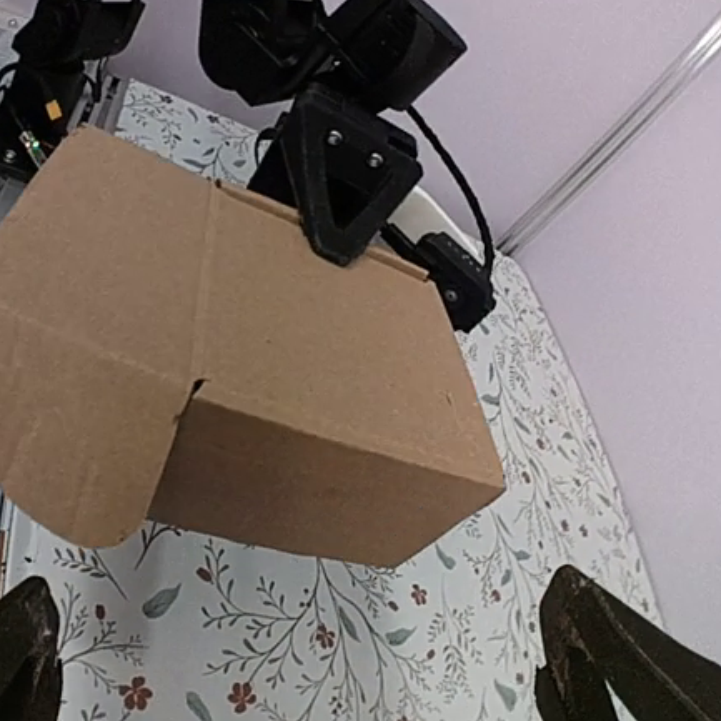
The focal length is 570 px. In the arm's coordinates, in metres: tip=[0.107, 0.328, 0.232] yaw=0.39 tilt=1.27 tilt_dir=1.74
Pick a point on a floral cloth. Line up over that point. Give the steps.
Floral cloth: pixel (187, 626)
Spot straight below the gripper: (38, 682)
Gap right in the picture ≈ 0.080 m
Gap up in the picture ≈ 0.048 m
Picture right, in the arm's axes = (cos(yaw), sin(yaw)) = (cos(0.39), sin(0.39)) = (0.925, 0.380)
Picture up, in the arm's axes = (-sin(yaw), cos(yaw)) = (-0.380, 0.925)
Move = gap right · picture right + gap up · picture up = 0.080 · (0.925, 0.380) + 0.048 · (-0.380, 0.925) = (0.056, 0.075) m
New position = tip + move = (0.107, 0.328) + (0.056, 0.075) = (0.163, 0.403) m
Distance to move = √(0.056² + 0.075²) = 0.094 m
Already lined up (within 0.02 m)? 0.094 ≥ 0.02, so no
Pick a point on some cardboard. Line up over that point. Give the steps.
Cardboard: pixel (165, 363)
Spot straight below the gripper: (38, 682)
Gap right in the picture ≈ -0.027 m (measured in the arm's xy plane; from this camera angle, the point appears right of the landing spot)
Gap up in the picture ≈ 0.053 m
Picture right, in the arm's axes = (cos(yaw), sin(yaw)) = (cos(0.39), sin(0.39)) = (0.925, 0.380)
Picture up, in the arm's axes = (-sin(yaw), cos(yaw)) = (-0.380, 0.925)
Move = gap right · picture right + gap up · picture up = -0.027 · (0.925, 0.380) + 0.053 · (-0.380, 0.925) = (-0.045, 0.039) m
New position = tip + move = (0.107, 0.328) + (-0.045, 0.039) = (0.062, 0.367) m
Distance to move = √((-0.045)² + 0.039²) = 0.060 m
Already lined up (within 0.02 m)? 0.060 ≥ 0.02, so no
